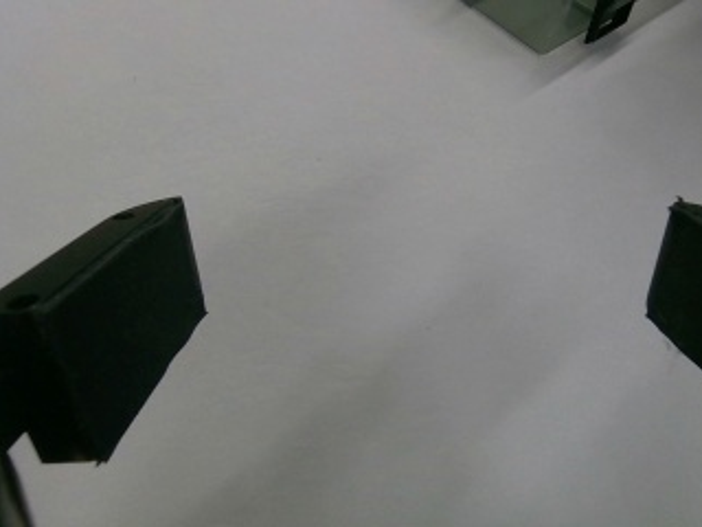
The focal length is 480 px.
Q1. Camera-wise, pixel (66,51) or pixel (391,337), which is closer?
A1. pixel (391,337)

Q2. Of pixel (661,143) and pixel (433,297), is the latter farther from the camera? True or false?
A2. false

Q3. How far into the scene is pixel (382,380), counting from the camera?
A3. 15.3 cm

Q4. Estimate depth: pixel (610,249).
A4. 17.2 cm

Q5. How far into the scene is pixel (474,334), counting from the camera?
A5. 15.9 cm

